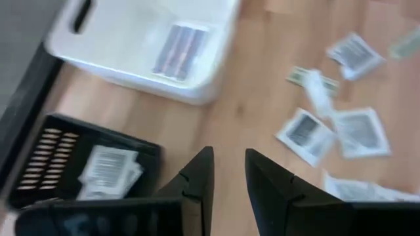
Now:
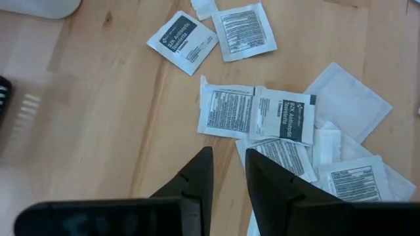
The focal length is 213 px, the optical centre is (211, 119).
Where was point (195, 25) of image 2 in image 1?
[316, 124]
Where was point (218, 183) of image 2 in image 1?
out of view
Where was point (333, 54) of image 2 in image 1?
out of view
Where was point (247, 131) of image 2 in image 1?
hidden
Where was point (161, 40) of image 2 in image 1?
[288, 135]
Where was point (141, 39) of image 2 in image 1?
[269, 131]
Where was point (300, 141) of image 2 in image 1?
out of view
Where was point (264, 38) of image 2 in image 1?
[377, 142]
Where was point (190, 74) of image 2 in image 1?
[313, 166]
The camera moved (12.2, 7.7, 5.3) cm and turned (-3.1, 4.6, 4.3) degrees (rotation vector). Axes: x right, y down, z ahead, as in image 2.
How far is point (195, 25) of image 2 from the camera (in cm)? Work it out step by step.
Same point in image 1: (316, 124)
Lens distortion: small
Corrected for the turn = (316, 124) rotated by (3.1, -4.6, -4.3) degrees = (295, 106)
Shift in x = 295 - 195 = 100 px
Pixels from centre = 295 - 211 = 84 px
Depth = (focal length × move right - pixels from centre × move ahead) / shift = (213 × 12.2 - 84 × 5.3) / 100 = (2598.6 - 445.2) / 100 = 2153.4 / 100 = 21.5 cm
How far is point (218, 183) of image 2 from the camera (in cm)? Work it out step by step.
Same point in image 1: out of view, so can't triangulate
Estimated depth ≈ 18.5 cm
